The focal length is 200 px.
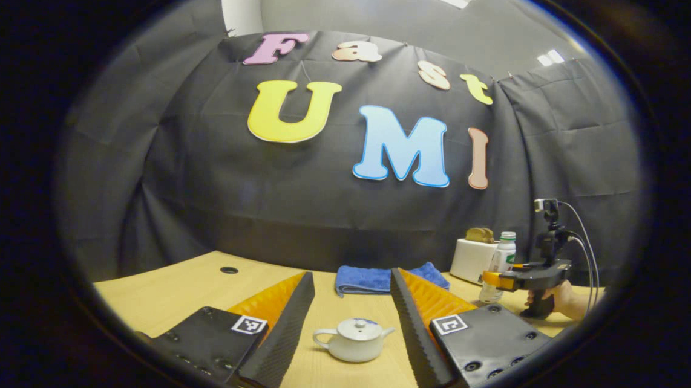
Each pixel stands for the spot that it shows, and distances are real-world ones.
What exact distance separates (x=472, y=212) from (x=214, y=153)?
109.1cm

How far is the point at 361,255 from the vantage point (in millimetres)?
650

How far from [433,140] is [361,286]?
0.672 metres

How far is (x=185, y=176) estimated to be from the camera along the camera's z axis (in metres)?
0.576

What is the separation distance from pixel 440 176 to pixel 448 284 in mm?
459

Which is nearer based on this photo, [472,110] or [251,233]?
[251,233]

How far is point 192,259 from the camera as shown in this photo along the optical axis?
1.549 feet

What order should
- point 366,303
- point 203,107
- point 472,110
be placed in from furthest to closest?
1. point 472,110
2. point 203,107
3. point 366,303

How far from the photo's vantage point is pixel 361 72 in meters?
0.735

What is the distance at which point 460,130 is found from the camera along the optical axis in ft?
2.414

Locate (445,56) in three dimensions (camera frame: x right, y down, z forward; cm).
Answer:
(64.2, -100.5, 80.6)

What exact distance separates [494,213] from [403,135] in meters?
0.600

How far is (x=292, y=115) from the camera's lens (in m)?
0.683

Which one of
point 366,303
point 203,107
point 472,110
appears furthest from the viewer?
point 472,110

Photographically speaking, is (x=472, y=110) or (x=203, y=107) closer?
(x=203, y=107)

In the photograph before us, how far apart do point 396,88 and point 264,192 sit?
2.471 feet

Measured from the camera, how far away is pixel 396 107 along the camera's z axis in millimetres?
722

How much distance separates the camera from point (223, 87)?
25.25 inches

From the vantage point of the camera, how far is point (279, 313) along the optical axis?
0.084 meters

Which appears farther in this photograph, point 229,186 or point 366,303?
point 229,186

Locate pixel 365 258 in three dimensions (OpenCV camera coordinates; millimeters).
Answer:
(69, 263, 650)

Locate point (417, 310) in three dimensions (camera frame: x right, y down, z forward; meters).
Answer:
(0.039, 0.073, 0.083)

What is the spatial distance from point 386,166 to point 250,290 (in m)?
0.634
